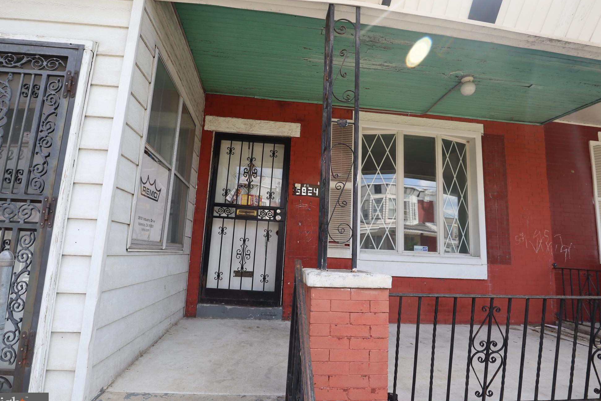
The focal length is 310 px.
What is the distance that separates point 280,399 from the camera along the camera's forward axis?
7.08ft

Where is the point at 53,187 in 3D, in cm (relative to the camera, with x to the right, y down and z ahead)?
(-166, -9, 206)

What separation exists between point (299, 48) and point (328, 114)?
1565 mm

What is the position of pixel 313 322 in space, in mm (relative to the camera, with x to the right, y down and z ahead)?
(81, 762, 1929)

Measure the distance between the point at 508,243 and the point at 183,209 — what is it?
493 centimetres

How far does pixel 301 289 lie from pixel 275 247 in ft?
9.53

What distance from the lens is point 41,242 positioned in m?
1.99

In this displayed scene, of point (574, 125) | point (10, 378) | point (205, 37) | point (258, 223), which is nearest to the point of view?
point (10, 378)

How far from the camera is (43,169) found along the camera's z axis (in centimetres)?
209

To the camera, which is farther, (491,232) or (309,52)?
(491,232)

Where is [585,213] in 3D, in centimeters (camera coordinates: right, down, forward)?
(474, 22, 522)

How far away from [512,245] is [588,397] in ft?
9.16

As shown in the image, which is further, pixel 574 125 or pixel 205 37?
pixel 574 125

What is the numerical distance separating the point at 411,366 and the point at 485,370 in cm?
93

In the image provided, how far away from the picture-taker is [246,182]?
15.5ft

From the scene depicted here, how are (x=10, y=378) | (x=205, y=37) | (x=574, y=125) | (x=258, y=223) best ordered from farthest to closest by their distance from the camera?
1. (x=574, y=125)
2. (x=258, y=223)
3. (x=205, y=37)
4. (x=10, y=378)

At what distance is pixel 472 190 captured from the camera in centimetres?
514

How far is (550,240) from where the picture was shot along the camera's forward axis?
16.6ft

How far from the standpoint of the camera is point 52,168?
81.8 inches

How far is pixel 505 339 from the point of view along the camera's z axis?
87.5 inches

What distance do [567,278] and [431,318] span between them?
238 centimetres

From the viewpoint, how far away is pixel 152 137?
2747mm

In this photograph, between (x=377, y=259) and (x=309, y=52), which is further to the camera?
(x=377, y=259)
